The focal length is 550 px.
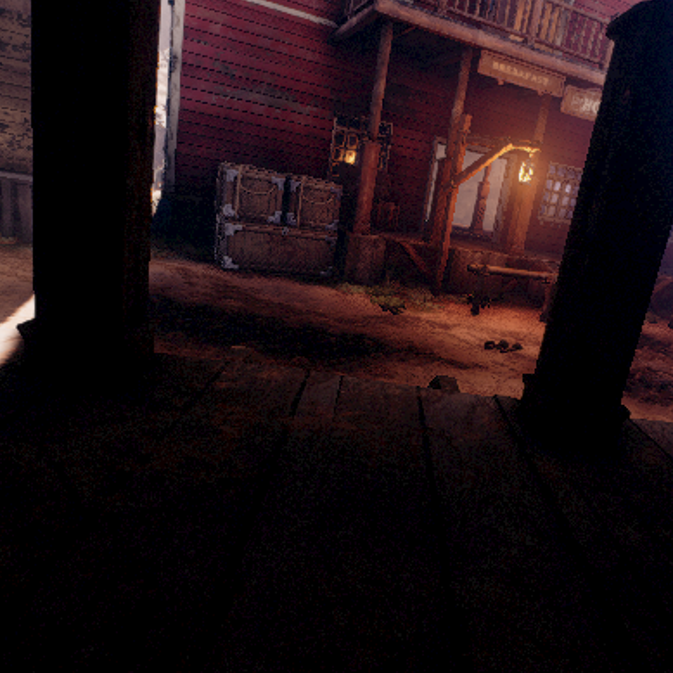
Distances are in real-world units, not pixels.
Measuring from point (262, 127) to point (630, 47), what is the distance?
37.3 feet

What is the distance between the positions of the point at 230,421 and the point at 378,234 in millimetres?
9347

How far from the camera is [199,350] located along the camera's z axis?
5.91m

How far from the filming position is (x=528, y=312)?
10849mm

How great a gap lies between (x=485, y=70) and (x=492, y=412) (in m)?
9.43

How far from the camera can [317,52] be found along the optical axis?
40.1 ft

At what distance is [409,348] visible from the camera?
23.1 ft

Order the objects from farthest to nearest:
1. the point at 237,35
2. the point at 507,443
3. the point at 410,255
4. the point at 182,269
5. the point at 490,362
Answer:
the point at 237,35, the point at 410,255, the point at 182,269, the point at 490,362, the point at 507,443

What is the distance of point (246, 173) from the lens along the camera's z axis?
33.0ft

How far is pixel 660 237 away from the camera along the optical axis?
1936mm

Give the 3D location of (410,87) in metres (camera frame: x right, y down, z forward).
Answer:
(1.79, -5.80, 12.92)

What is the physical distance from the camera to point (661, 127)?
1.84m

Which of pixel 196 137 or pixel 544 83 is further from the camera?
pixel 196 137

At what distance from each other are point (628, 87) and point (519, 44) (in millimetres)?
9555

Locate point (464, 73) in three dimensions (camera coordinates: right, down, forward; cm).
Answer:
(247, -500, 1040)

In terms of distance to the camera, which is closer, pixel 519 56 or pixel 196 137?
pixel 519 56

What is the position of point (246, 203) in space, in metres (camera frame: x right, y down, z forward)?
(-1.52, -2.35, 10.24)

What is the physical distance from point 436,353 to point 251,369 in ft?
15.3

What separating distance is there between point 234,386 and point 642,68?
76.5 inches

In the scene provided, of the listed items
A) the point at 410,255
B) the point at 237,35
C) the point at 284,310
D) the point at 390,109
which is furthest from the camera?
the point at 390,109

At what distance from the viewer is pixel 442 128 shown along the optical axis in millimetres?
13402

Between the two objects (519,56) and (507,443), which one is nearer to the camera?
(507,443)

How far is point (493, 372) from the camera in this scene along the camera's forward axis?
647cm
